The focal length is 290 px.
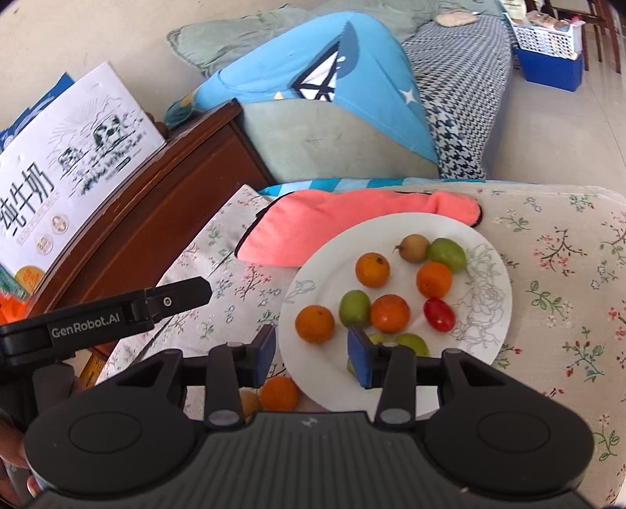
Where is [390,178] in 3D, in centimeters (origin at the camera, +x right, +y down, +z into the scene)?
(11.7, -12.2, 39.5)

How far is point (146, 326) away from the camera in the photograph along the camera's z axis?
124 millimetres

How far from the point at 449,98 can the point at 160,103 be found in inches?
28.15

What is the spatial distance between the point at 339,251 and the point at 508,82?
4.027 feet

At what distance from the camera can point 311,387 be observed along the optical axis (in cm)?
21.2

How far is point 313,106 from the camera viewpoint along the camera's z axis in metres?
0.364

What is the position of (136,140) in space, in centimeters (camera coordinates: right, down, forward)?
(-28.4, -20.3, 39.0)

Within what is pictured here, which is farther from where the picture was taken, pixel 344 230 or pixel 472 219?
pixel 344 230

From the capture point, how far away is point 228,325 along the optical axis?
1.052ft

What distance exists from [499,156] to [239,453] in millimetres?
1077

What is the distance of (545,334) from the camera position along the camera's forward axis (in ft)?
0.525

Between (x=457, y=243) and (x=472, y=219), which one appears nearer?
(x=457, y=243)

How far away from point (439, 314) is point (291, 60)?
34.9cm

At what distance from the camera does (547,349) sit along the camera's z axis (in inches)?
6.02

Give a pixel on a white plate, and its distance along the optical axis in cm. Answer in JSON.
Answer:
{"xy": [325, 274], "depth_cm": 29.1}

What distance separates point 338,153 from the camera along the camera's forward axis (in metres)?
0.417

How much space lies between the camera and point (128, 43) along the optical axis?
0.516m

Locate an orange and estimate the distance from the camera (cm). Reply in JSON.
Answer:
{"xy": [315, 324], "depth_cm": 23.1}

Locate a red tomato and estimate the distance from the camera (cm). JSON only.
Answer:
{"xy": [439, 314], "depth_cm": 19.6}

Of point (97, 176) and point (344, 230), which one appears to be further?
point (97, 176)
